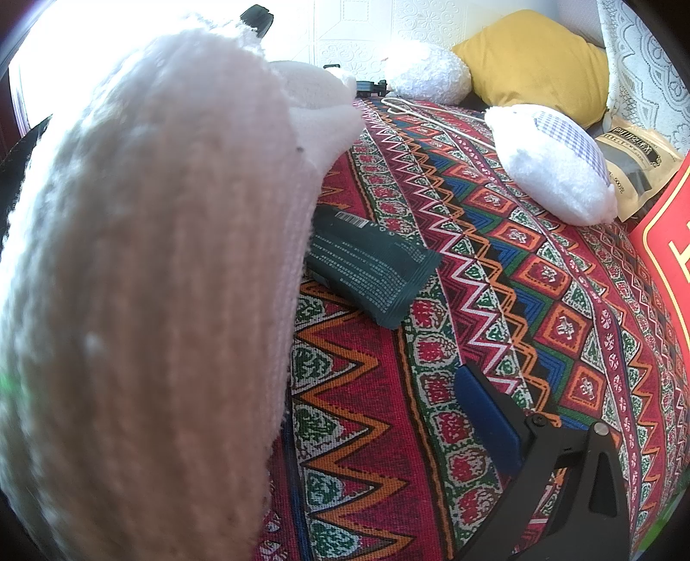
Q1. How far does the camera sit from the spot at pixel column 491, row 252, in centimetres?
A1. About 14.3 cm

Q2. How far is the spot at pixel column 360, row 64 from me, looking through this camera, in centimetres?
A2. About 43.1 cm

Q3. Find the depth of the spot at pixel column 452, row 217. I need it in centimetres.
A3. About 16.4 cm

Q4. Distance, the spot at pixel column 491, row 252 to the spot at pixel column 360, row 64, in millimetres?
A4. About 550 mm

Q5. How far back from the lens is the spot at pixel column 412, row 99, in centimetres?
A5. About 43.3 cm

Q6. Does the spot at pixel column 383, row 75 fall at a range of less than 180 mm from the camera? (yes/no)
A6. No

